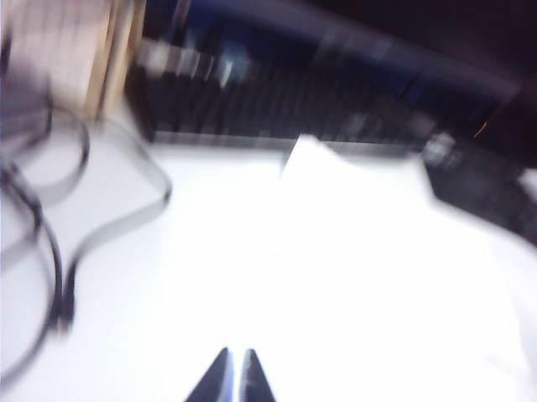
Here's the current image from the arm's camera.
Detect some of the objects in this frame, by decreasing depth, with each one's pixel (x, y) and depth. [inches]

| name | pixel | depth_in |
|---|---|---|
| black electronic device | [485, 184] | 26.0 |
| black electronic device | [456, 64] | 23.1 |
| white paper sheet | [372, 290] | 14.3 |
| black cable | [5, 46] | 12.0 |
| black cable | [49, 194] | 11.8 |
| black cable | [112, 229] | 11.7 |
| black cable | [12, 181] | 11.5 |
| black cable | [22, 201] | 11.2 |

